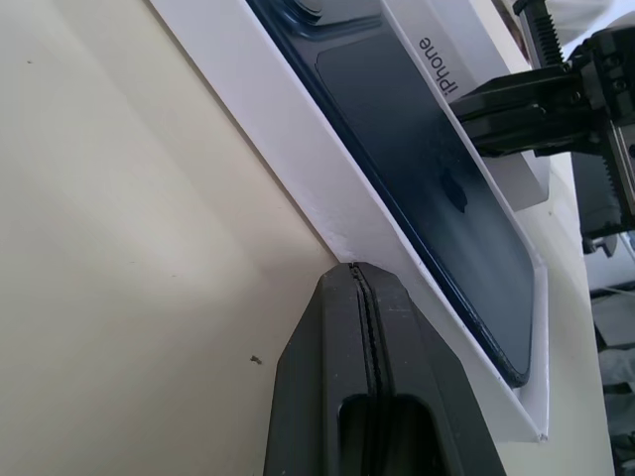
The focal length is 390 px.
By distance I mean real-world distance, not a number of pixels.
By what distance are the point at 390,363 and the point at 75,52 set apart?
0.293ft

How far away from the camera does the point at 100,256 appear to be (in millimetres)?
72

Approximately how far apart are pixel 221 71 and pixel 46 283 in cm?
6.1

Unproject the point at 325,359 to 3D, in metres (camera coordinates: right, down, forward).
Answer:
(0.001, 0.019, 0.061)

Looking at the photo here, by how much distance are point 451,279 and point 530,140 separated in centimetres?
11.2

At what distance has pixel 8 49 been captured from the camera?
0.073 meters

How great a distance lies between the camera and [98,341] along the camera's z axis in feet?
0.220

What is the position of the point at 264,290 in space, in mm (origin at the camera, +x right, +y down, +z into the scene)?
(-12, 12, 91)

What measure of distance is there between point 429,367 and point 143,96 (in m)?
0.083

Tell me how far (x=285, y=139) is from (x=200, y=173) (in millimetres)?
21

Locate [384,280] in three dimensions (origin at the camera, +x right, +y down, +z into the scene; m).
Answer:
(0.014, 0.008, 0.080)

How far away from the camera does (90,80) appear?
82 mm

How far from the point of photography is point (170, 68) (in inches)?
3.77

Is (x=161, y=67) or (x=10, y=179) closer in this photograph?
(x=10, y=179)

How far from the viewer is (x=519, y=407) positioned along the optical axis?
3.93 inches

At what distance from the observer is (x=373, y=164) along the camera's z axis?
9.4 cm

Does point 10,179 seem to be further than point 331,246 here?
No

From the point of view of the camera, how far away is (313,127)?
8.9cm

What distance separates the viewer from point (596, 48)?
0.489ft

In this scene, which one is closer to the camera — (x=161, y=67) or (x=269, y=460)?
(x=269, y=460)

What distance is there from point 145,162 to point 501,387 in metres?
0.100
